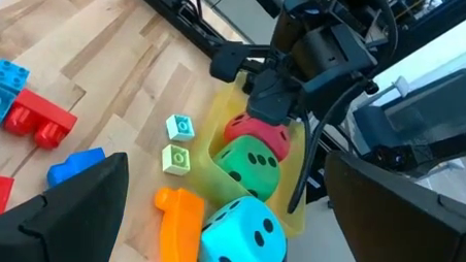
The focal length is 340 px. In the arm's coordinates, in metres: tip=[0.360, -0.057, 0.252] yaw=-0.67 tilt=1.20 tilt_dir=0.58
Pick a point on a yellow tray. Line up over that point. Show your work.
Yellow tray: pixel (212, 184)
Spot straight below the gripper: below the picture
Error right in the picture ≈ 0.193 m
Error up in the picture ≈ 0.161 m
Picture right, in the arm's axes = (cos(yaw), sin(yaw)) = (cos(-0.67), sin(-0.67)) = (0.784, -0.621)
Picture up, in the arm's axes = (-sin(yaw), cos(yaw)) = (0.621, 0.784)
Move = error right × picture right + error up × picture up = 0.193 × (0.784, -0.621) + 0.161 × (0.621, 0.784) = (0.251, 0.006) m
Target = tip + move = (0.360, -0.057) + (0.251, 0.006) = (0.611, -0.051) m
Length of the move = √(0.251² + 0.006²) = 0.251 m
Lined up before moving (within 0.02 m)? 0.251 ≥ 0.02, so no
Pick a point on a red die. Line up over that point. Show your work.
Red die: pixel (244, 125)
Spot straight below the gripper: below the picture
Error right in the picture ≈ 0.226 m
Error up in the picture ≈ 0.252 m
Picture right, in the arm's axes = (cos(yaw), sin(yaw)) = (cos(-0.67), sin(-0.67)) = (0.784, -0.621)
Picture up, in the arm's axes = (-sin(yaw), cos(yaw)) = (0.621, 0.784)
Move = error right × picture right + error up × picture up = 0.226 × (0.784, -0.621) + 0.252 × (0.621, 0.784) = (0.334, 0.057) m
Target = tip + move = (0.360, -0.057) + (0.334, 0.057) = (0.694, 0.000) m
Length of the move = √(0.334² + 0.057²) = 0.339 m
Lined up before moving (within 0.02 m)? 0.339 ≥ 0.02, so no
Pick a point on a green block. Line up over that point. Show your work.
Green block: pixel (247, 160)
Spot straight below the gripper: below the picture
Error right in the picture ≈ 0.220 m
Error up in the picture ≈ 0.187 m
Picture right, in the arm's axes = (cos(yaw), sin(yaw)) = (cos(-0.67), sin(-0.67)) = (0.784, -0.621)
Picture up, in the arm's axes = (-sin(yaw), cos(yaw)) = (0.621, 0.784)
Move = error right × picture right + error up × picture up = 0.220 × (0.784, -0.621) + 0.187 × (0.621, 0.784) = (0.289, 0.010) m
Target = tip + move = (0.360, -0.057) + (0.289, 0.010) = (0.649, -0.047) m
Length of the move = √(0.289² + 0.010²) = 0.289 m
Lined up before moving (within 0.02 m)? 0.289 ≥ 0.02, so no
